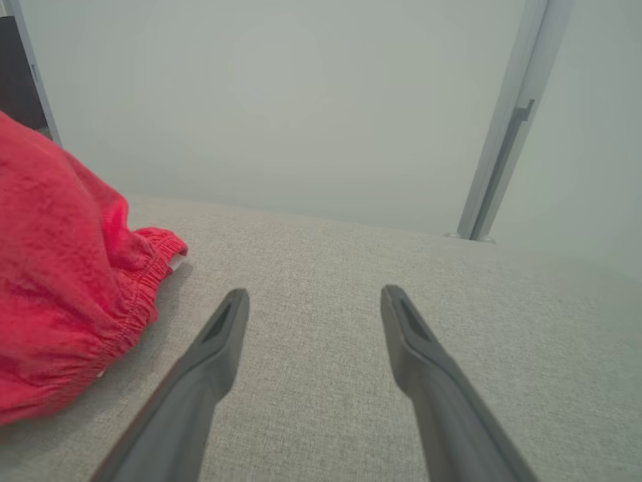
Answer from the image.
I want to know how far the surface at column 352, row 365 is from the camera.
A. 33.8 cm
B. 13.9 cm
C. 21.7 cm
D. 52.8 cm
C.
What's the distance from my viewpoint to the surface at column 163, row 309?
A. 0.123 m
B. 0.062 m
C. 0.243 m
C.
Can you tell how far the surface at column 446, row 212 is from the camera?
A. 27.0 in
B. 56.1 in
A.
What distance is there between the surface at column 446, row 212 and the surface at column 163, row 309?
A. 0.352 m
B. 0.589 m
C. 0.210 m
B.
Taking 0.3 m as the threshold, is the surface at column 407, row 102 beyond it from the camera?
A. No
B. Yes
B.
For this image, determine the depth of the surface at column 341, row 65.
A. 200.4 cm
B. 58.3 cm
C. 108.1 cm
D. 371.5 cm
B.
